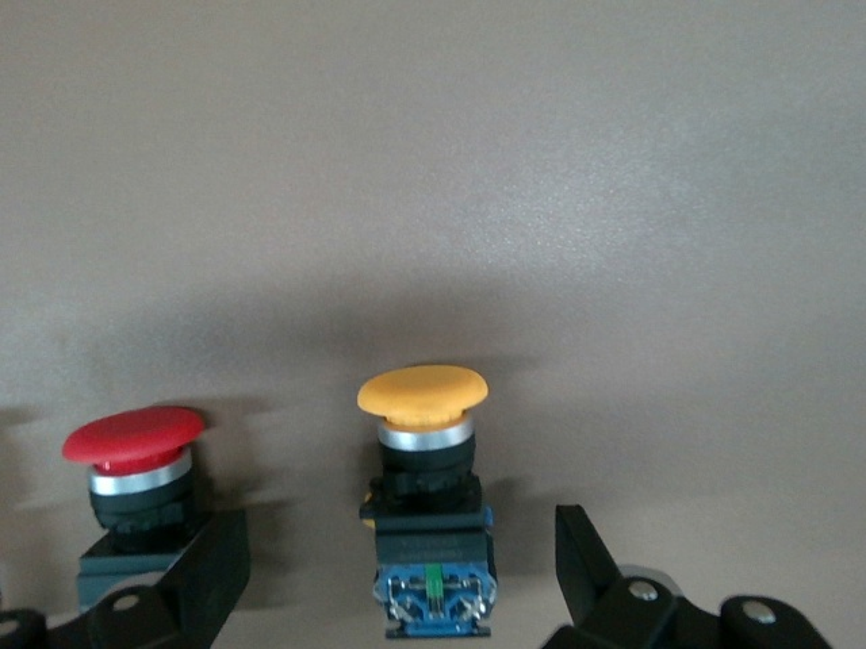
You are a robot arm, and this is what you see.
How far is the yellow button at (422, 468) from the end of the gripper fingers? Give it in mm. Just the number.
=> 19
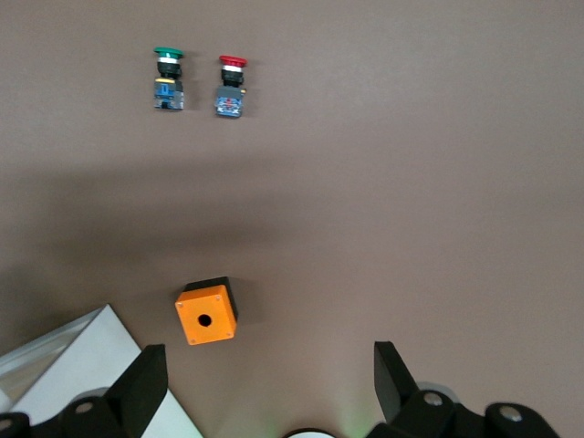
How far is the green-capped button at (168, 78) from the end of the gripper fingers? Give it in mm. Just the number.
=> 422
